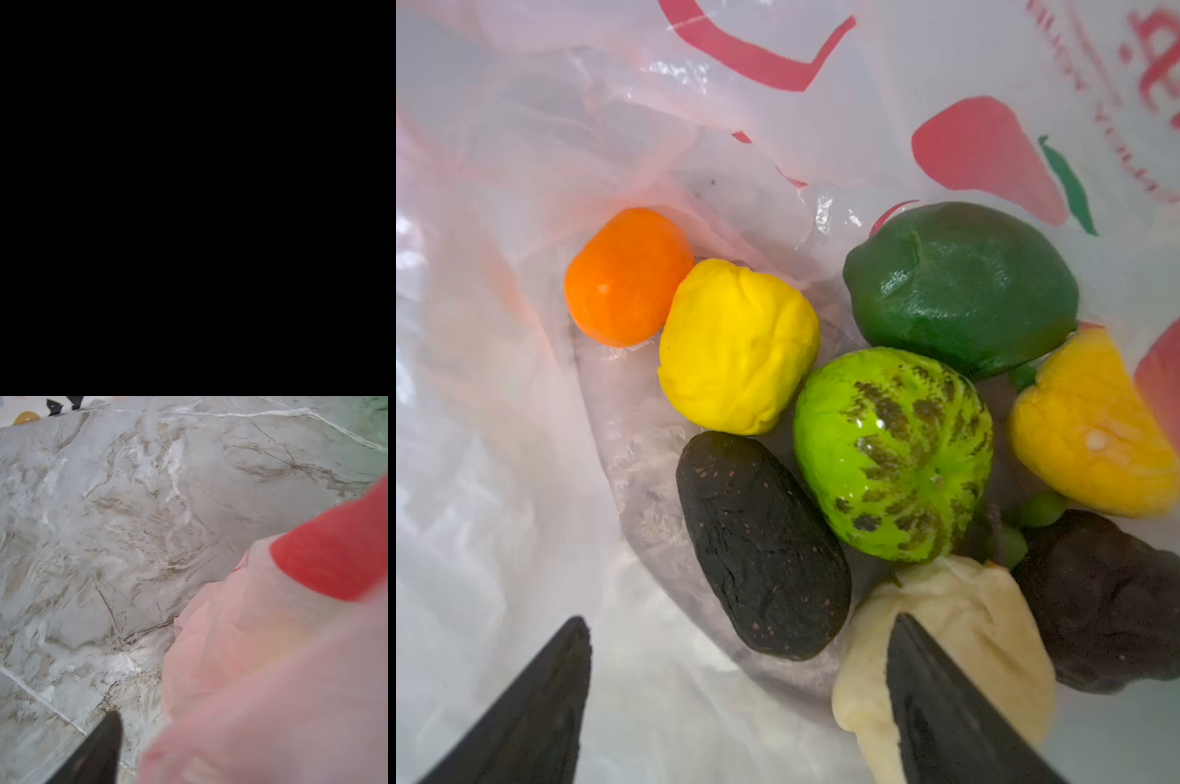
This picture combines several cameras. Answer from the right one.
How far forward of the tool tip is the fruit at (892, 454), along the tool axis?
5.3 cm.

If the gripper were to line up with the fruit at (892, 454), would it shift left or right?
Right.

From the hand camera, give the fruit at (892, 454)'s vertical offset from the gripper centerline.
0.7 cm up.

